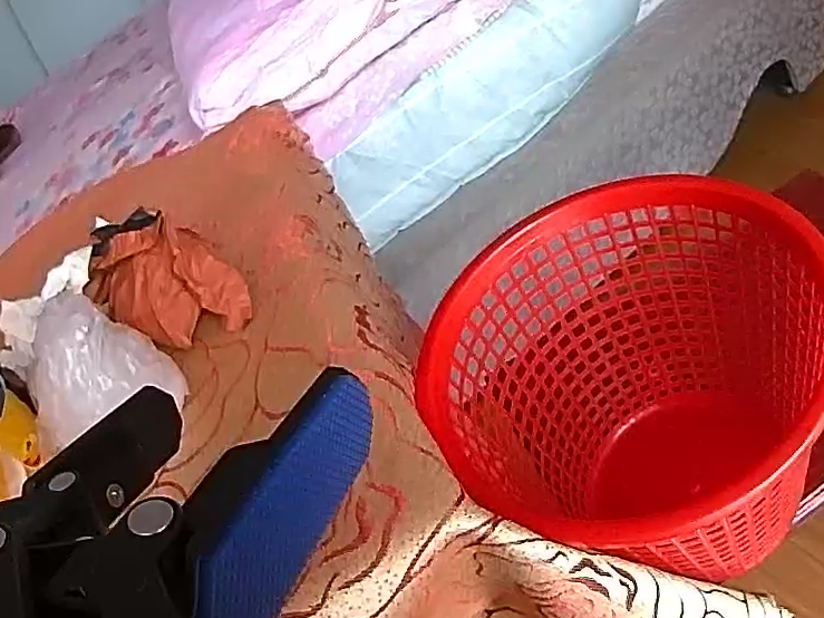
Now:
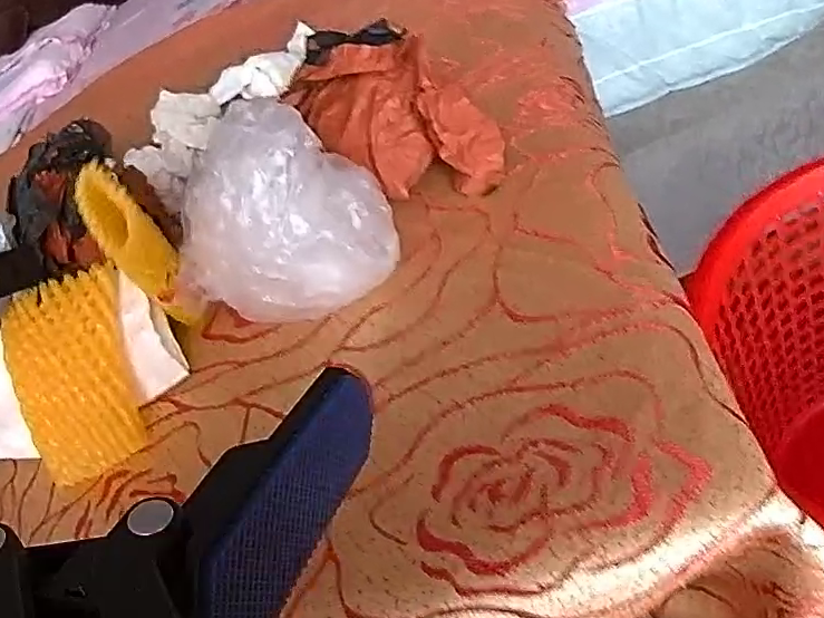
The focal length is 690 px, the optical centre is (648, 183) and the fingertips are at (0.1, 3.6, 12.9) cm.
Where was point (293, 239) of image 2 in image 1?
[103, 394]
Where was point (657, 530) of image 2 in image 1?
[378, 549]
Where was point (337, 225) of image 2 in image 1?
[127, 376]
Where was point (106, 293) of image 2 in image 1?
out of view
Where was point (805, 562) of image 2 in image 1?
[518, 558]
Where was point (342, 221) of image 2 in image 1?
[127, 372]
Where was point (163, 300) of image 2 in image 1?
[29, 463]
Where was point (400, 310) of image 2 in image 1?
[198, 432]
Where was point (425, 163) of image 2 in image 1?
[195, 314]
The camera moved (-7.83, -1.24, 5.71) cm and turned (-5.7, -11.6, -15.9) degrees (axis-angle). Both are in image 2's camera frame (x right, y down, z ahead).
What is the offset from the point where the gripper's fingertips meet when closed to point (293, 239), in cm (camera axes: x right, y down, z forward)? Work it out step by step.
Match in image 1: (103, 394)
Lens distortion: too large to triangulate
Depth by eye ~ 20.2 cm
Right of the camera ~ -11.5 cm
Down from the camera ~ 1.8 cm
Offset = (right, down, depth) - fingertips = (-11.5, 1.8, 20.2) - (0.1, 3.6, 12.9) = (-11.6, -1.8, 7.3) cm
Between the fingers? no
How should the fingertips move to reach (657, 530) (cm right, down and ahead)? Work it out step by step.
Match in image 1: (378, 549)
Lens distortion: too large to triangulate
Depth by eye ~ 16.4 cm
Right of the camera ~ 0.2 cm
Down from the camera ~ 9.1 cm
Offset = (right, down, depth) - fingertips = (0.2, 9.1, 16.4) - (0.1, 3.6, 12.9) = (0.1, 5.5, 3.5) cm
Between the fingers? no
